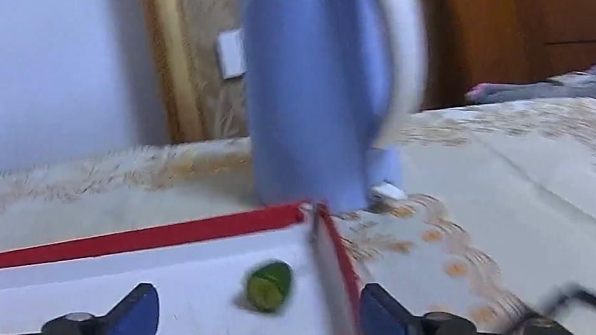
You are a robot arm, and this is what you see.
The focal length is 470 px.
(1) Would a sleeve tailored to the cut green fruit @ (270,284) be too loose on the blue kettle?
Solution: no
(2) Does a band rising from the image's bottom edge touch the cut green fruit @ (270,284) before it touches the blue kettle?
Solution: yes
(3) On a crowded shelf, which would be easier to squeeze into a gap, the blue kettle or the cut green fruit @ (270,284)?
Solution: the cut green fruit
